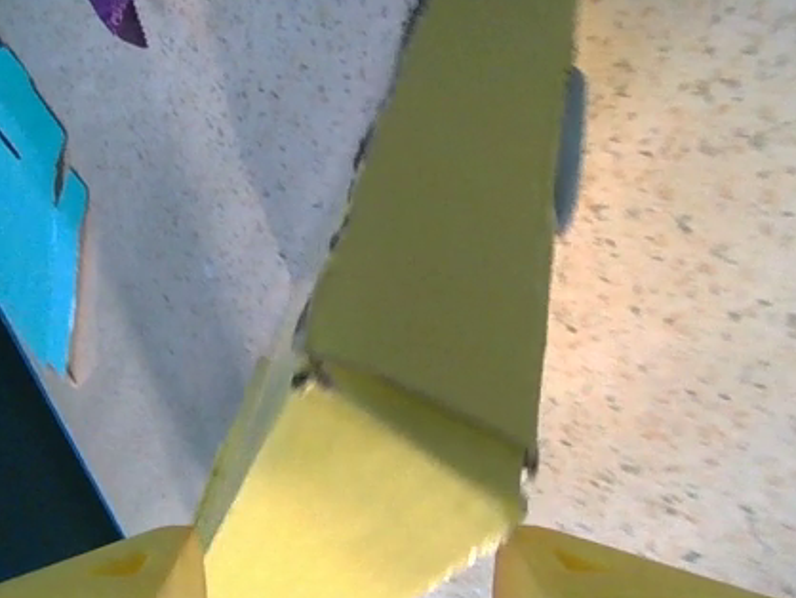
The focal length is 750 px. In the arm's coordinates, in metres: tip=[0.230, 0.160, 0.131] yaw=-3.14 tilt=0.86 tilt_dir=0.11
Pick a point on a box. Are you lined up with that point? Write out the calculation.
Box: at (469, 261)
Spot straight below the gripper: (382, 540)
Gap right in the image ~ -0.010 m (measured in the arm's xy plane; from this camera angle, the point appears right of the landing spot)
Gap up in the image ~ 0.028 m
Image right, in the arm's axes = (cos(yaw), sin(yaw)) = (cos(-3.14), sin(-3.14)) = (-1.000, -0.002)
Image up, in the arm's axes = (-sin(yaw), cos(yaw)) = (0.002, -1.000)
Move = gap right * image right + gap up * image up = -0.010 * (-1.000, -0.002) + 0.028 * (0.002, -1.000) = (0.010, -0.028) m
Target = tip + move = (0.230, 0.160) + (0.010, -0.028) = (0.240, 0.132) m
Length of the move = sqrt(0.010**2 + (-0.028)**2) = 0.030 m
Lined up (within 0.02 m)? 0.030 >= 0.02, so no
